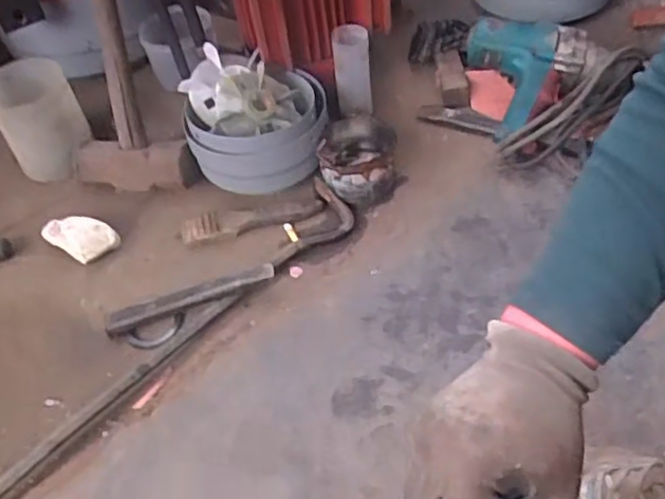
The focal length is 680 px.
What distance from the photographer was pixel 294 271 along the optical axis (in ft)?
2.788

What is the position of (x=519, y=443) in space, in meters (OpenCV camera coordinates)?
(0.100, 0.104, 0.363)

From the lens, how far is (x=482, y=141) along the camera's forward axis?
0.955 metres

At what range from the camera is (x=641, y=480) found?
540 mm

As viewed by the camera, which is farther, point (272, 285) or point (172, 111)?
point (172, 111)

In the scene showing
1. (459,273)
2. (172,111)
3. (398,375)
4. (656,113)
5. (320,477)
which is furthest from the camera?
(172,111)

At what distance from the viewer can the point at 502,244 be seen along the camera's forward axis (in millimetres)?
833

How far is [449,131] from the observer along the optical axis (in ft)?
3.226

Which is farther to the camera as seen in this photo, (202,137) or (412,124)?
(412,124)

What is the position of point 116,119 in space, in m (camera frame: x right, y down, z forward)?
(-0.285, -0.171, 0.914)

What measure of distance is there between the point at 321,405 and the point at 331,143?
0.375 m

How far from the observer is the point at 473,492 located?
350 millimetres

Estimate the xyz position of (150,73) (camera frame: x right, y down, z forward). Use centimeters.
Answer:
(-30.2, -29.3, 114.8)

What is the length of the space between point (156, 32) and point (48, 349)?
1.618ft

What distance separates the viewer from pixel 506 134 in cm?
89.2

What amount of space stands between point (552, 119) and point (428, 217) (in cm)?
20.7

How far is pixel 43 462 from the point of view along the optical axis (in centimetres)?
71.2

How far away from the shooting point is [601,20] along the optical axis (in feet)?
3.683

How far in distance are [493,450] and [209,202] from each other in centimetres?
64.1

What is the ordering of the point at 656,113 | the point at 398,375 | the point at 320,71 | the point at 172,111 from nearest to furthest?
the point at 656,113 → the point at 398,375 → the point at 320,71 → the point at 172,111

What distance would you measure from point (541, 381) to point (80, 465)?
1.697ft

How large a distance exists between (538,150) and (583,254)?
0.531m

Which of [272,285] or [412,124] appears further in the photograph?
[412,124]
